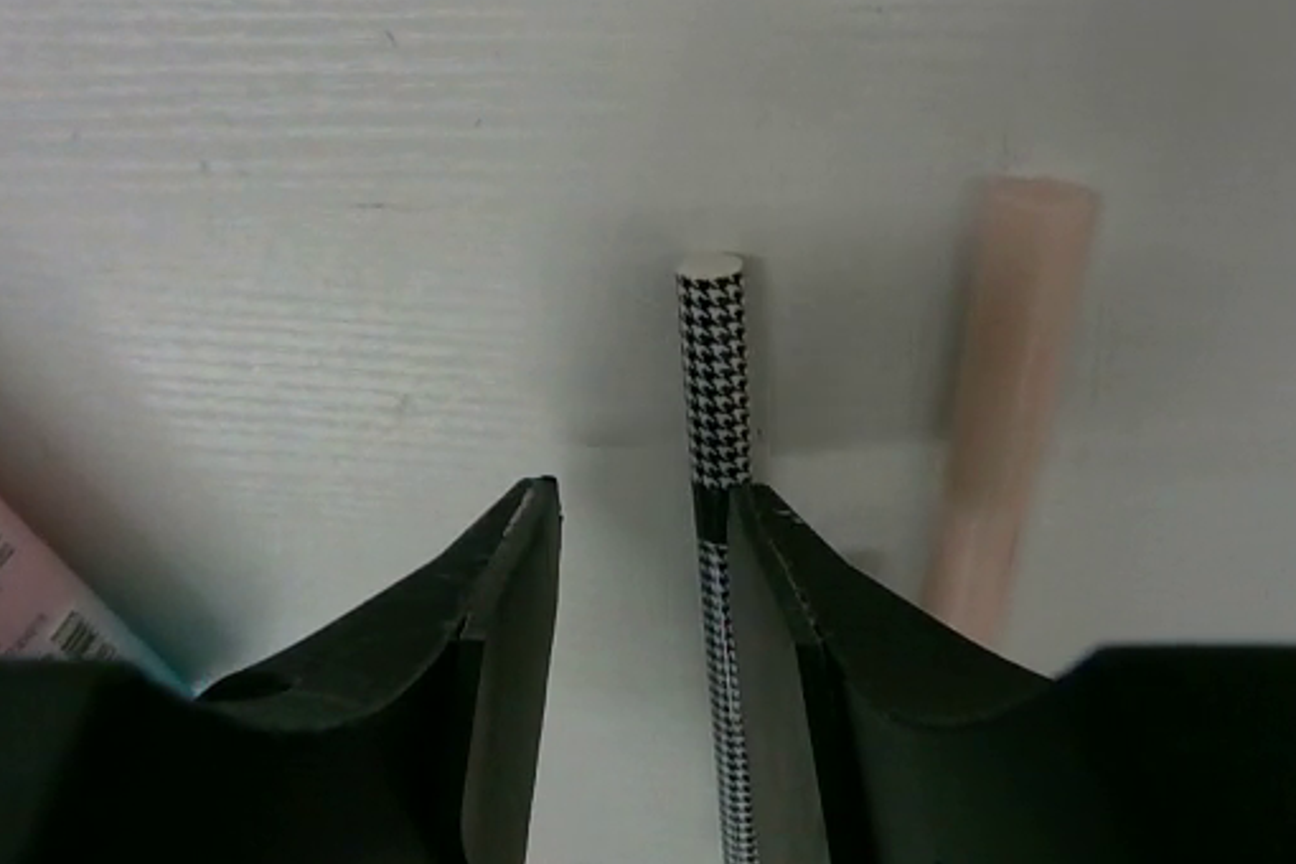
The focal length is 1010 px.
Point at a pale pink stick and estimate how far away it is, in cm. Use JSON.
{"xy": [1035, 240], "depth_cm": 13.4}
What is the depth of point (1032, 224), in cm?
13.4
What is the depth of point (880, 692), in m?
0.070
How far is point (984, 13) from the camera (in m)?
0.126
